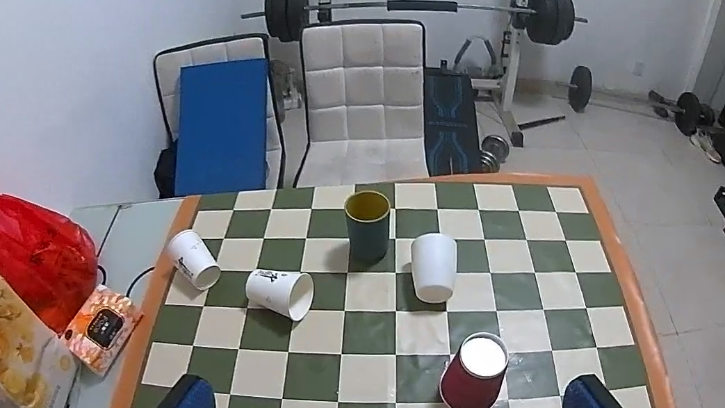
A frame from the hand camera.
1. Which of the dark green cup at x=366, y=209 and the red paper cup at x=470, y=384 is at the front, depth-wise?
The red paper cup, by the look of it.
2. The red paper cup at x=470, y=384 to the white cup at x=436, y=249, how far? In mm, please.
Looks like 225 millimetres.
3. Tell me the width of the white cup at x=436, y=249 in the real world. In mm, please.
Close to 67 millimetres.
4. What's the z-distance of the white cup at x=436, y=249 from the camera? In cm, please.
Approximately 64 centimetres.
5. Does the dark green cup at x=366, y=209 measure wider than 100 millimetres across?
No
